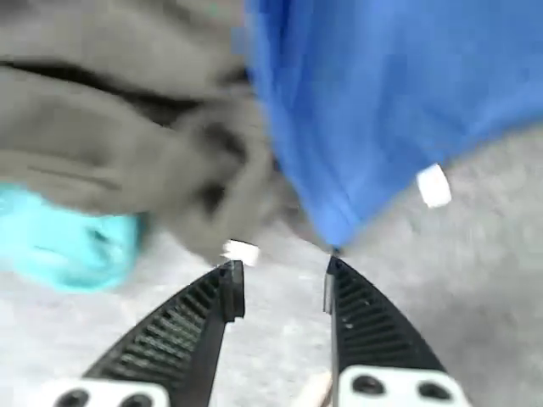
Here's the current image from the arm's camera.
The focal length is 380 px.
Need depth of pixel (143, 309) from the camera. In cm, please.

Around 23.5 cm.

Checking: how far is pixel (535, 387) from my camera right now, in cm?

Around 22.1 cm.

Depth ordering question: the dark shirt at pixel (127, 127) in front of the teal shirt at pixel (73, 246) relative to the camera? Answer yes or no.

Yes.

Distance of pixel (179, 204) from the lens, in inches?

Around 7.2 in.

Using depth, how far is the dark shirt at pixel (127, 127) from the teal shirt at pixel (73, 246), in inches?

Around 3.3 in.

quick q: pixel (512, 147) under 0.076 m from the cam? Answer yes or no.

No.

